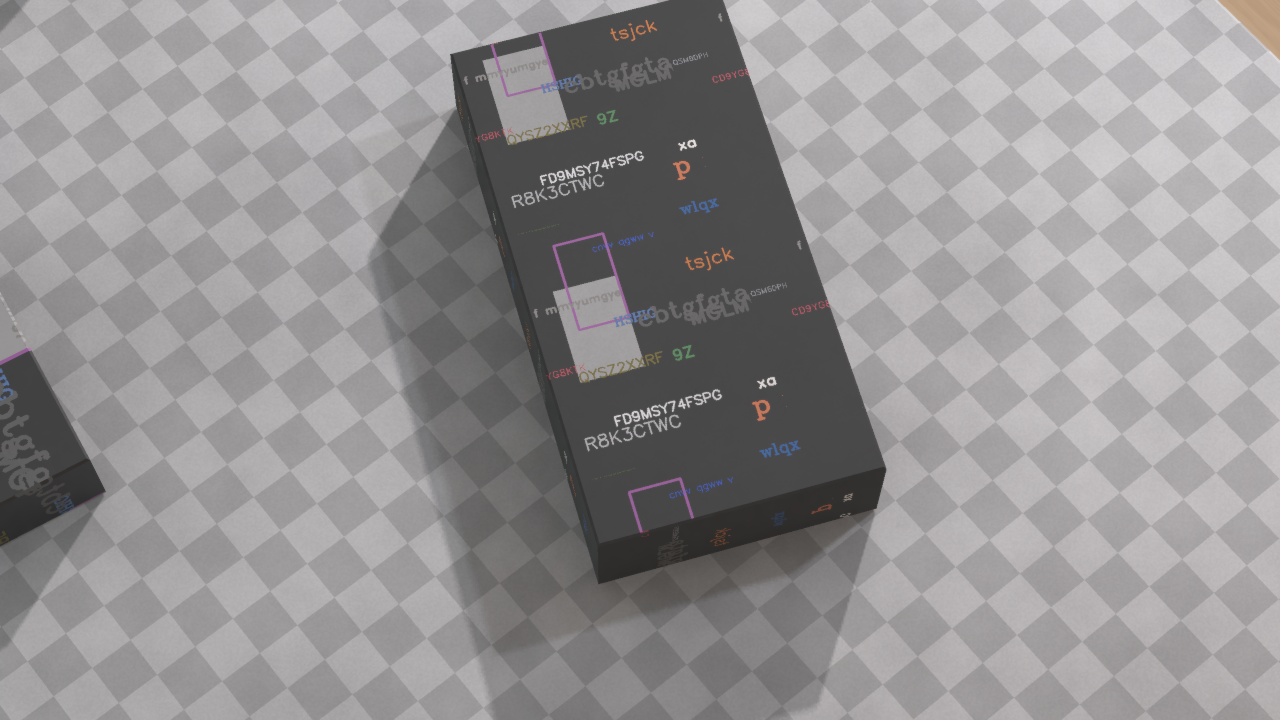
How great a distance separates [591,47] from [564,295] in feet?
0.29

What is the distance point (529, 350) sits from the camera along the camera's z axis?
844 millimetres

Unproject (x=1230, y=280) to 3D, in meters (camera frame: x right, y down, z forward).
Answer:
(0.190, -0.026, 0.859)

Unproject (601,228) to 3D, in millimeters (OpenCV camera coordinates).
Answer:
(-12, -41, 825)

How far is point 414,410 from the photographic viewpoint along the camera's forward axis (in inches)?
33.04

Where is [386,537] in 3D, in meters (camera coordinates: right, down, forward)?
(-0.078, 0.055, 0.822)

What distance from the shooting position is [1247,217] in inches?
34.19

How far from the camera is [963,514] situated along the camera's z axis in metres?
0.83

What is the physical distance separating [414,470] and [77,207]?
0.475 ft

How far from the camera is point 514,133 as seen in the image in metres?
0.84

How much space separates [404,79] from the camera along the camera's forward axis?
0.89m

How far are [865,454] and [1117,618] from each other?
9.5 cm

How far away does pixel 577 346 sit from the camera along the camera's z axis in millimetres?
809

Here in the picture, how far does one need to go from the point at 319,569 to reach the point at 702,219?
0.16 meters

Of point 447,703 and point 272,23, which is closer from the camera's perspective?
point 447,703

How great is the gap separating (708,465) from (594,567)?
0.167ft

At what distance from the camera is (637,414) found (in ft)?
2.63

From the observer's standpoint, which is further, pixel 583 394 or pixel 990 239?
pixel 990 239

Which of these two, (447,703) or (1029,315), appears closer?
(447,703)

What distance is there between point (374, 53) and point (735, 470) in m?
0.20

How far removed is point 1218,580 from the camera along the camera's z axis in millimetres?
819
